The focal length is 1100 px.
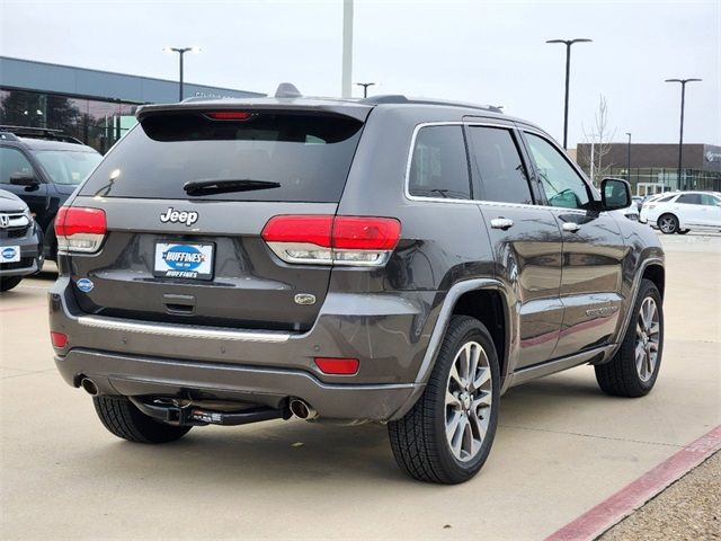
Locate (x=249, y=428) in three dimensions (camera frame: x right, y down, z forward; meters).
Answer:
(-0.64, 0.91, 6.34)

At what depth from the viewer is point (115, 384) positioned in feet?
16.6

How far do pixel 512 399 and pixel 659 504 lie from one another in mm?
2492

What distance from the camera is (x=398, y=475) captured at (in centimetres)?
539

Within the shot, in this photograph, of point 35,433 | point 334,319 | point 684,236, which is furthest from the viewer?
point 684,236

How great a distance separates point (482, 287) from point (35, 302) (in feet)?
26.9

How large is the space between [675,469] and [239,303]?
241cm

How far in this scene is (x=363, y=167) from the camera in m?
4.84

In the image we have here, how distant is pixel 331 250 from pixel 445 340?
0.77 m

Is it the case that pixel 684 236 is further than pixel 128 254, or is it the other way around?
pixel 684 236

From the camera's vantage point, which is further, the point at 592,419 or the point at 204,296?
the point at 592,419

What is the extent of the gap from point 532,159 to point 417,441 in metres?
2.05

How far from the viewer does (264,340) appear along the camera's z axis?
15.3ft

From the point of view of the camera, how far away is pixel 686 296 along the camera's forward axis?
579 inches

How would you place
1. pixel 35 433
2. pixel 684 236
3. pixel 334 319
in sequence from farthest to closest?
pixel 684 236 → pixel 35 433 → pixel 334 319

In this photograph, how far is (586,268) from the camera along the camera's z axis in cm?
663

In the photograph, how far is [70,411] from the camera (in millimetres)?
6738

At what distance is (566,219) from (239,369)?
8.39ft

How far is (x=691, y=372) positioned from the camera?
8625mm

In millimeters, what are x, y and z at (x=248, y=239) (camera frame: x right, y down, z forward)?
(-484, -134, 4773)

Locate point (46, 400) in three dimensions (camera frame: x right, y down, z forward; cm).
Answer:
(-200, 83, 705)

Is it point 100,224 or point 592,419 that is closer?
point 100,224

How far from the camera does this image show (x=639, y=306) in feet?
24.3
